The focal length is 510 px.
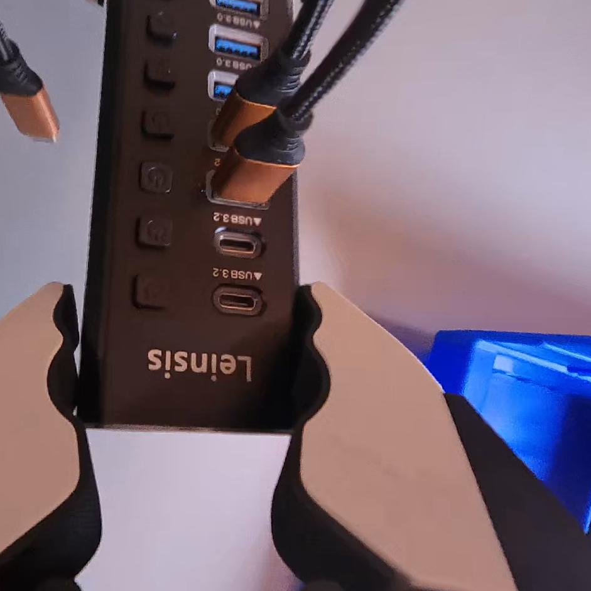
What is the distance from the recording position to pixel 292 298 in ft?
0.399

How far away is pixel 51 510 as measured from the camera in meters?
0.062

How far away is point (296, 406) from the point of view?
0.111 meters

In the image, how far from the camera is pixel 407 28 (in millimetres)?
295

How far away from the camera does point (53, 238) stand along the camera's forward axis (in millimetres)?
217

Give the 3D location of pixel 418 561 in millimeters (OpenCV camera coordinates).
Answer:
(15, 34, 67)

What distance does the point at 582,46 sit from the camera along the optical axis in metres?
0.341

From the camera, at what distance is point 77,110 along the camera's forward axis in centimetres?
22.3

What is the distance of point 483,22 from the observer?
31.4 centimetres

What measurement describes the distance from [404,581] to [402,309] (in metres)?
0.234

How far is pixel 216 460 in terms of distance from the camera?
0.249m

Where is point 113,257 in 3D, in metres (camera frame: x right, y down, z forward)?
(-0.040, -0.008, 0.105)

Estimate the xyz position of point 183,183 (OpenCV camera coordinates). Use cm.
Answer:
(-2.7, -2.6, 11.7)
